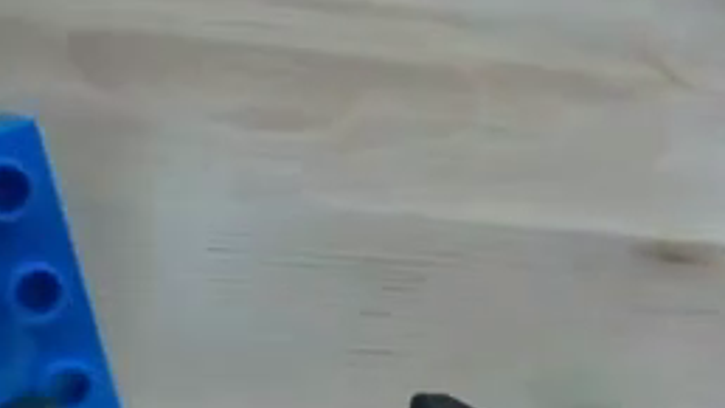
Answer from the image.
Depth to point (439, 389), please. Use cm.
About 19.9 cm.
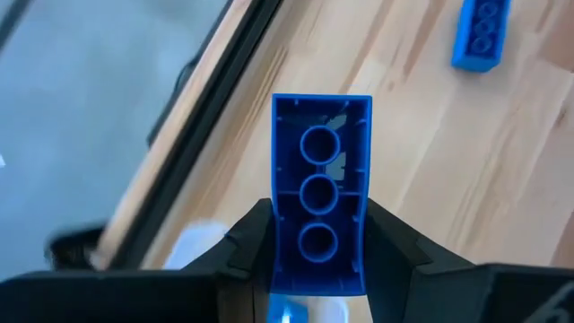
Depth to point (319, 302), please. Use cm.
About 25.5 cm.
